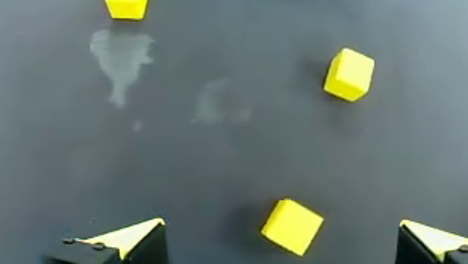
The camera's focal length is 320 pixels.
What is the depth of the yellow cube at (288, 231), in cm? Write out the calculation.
True span ≈ 3.3 cm
Opposite edges: (280, 246), (303, 206)
Span in the image = √((303 − 280)² + (246 − 206)²) = 46 px
Depth = focal length × true span / span in the image = 320 × 3.3 / 46 = 23.0 cm
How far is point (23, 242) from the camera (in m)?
0.180
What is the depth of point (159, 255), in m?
0.097
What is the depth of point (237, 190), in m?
0.239
